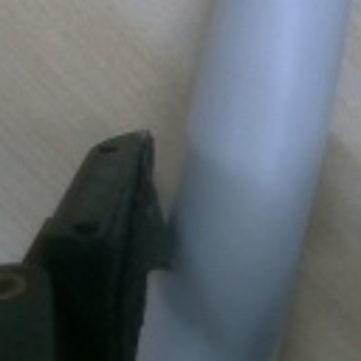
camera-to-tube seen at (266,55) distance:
10.6 cm
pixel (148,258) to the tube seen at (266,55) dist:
4.2 cm
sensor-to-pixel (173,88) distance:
12.2 cm
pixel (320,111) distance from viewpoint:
10.9 cm
